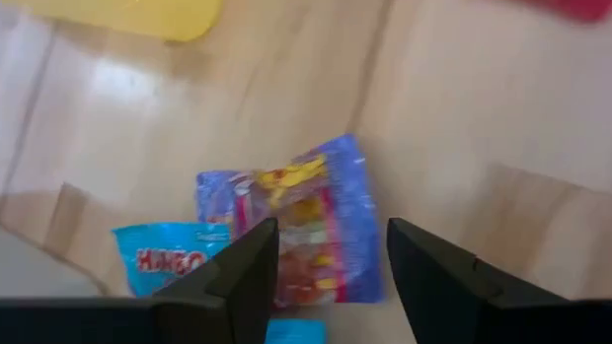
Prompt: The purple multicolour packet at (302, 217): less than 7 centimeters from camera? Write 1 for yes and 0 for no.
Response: 0

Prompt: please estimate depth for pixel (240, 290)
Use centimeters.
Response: approx. 6.4 centimeters

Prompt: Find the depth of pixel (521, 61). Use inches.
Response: approx. 5.0 inches

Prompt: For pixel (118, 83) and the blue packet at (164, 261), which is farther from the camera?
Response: pixel (118, 83)

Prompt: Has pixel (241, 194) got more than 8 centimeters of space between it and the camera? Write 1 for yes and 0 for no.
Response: 1

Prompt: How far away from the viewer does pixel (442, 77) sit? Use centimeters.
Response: approx. 13.6 centimeters

